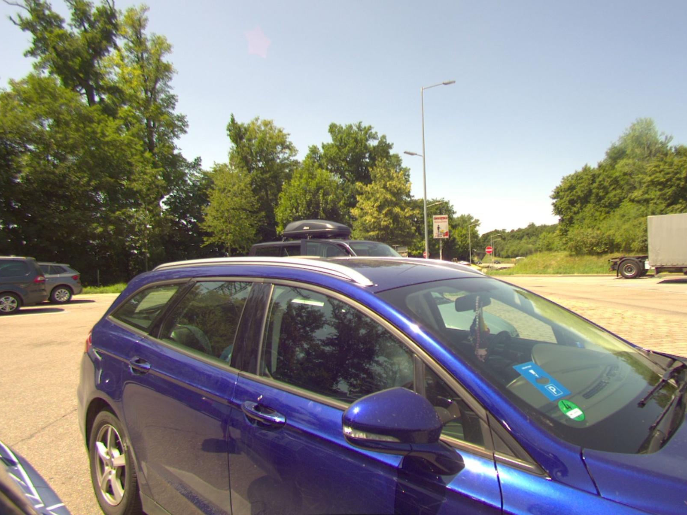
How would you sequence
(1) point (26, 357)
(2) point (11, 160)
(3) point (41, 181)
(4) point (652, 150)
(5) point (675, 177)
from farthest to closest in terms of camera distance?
1. (4) point (652, 150)
2. (5) point (675, 177)
3. (2) point (11, 160)
4. (3) point (41, 181)
5. (1) point (26, 357)

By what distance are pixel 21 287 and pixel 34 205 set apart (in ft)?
47.2

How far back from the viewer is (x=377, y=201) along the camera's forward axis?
79.8 ft

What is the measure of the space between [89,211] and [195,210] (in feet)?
35.1

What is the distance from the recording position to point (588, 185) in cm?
4488

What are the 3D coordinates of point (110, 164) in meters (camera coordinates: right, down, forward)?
(-14.93, -5.79, 28.14)

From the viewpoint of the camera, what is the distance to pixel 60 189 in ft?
89.5

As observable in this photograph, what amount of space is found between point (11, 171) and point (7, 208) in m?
2.65

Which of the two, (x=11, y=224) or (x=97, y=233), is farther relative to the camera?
(x=11, y=224)

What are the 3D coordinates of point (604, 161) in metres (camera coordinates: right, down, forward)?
(35.73, -12.76, 57.23)

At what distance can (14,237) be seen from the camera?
24927mm

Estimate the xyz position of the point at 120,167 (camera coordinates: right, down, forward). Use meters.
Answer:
(-14.47, -5.72, 28.53)

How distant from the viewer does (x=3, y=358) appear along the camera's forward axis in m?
7.08

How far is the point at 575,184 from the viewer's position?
45.6m

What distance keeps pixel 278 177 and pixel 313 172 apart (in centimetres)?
1489

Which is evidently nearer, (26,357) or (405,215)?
(26,357)

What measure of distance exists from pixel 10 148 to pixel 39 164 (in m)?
3.30

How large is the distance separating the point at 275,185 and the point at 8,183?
95.9 ft

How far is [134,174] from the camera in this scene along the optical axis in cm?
2914

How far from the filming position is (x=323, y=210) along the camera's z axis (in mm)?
34836

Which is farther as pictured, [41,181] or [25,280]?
[41,181]

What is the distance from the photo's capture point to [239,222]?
31401mm

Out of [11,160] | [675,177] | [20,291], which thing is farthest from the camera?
[675,177]
